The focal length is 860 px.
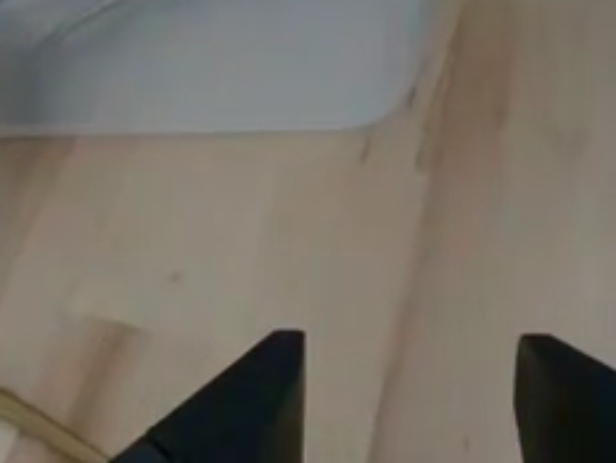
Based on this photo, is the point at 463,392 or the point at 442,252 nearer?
the point at 463,392

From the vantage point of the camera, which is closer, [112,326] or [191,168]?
[112,326]

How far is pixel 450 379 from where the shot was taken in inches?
8.82

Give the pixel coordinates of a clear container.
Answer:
(170, 1)

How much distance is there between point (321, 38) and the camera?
0.237m

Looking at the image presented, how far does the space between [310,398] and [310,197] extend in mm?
63

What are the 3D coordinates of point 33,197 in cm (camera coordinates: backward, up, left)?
(-26.8, 1.1, 8.4)

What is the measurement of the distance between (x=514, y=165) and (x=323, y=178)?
2.26 inches

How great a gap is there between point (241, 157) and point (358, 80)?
44 millimetres

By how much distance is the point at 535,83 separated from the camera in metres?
0.269

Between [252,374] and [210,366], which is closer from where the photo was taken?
[252,374]

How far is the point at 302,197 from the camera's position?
257mm

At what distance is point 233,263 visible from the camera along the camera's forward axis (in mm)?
249

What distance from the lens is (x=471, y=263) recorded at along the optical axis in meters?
0.240

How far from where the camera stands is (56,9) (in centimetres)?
22.9

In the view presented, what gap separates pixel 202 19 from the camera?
23.1cm

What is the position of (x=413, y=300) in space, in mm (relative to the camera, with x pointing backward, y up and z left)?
(-237, -19, -29)

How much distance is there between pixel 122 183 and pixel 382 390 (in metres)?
0.104
